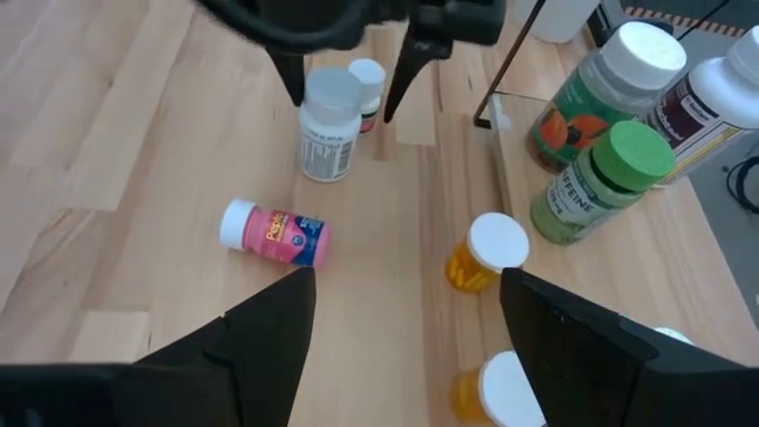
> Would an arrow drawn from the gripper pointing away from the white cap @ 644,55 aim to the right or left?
left
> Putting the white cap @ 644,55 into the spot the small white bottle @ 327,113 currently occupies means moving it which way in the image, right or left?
left
